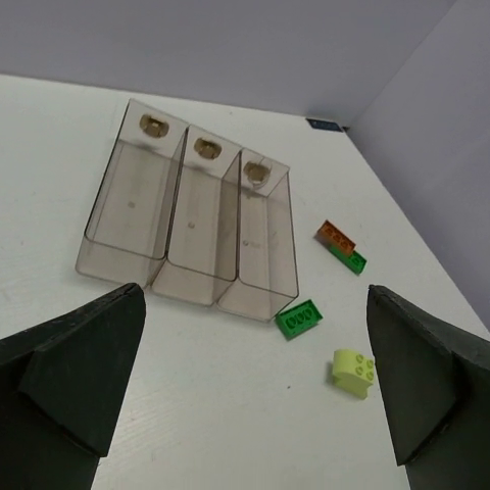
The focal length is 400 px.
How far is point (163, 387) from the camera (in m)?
0.38
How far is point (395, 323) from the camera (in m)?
0.11
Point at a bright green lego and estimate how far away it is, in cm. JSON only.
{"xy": [355, 262], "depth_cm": 63.7}
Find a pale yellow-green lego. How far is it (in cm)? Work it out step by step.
Pixel: (353, 372)
Endpoints: (344, 389), (359, 353)
Size in the image = √((359 − 344)² + (389 − 353)²) = 39 px
Actual size ≈ 4.8 cm
Depth = focal length × actual size ÷ size in the image = 400 × 4.8 ÷ 39 = 49.2 cm
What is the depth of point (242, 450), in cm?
38.7
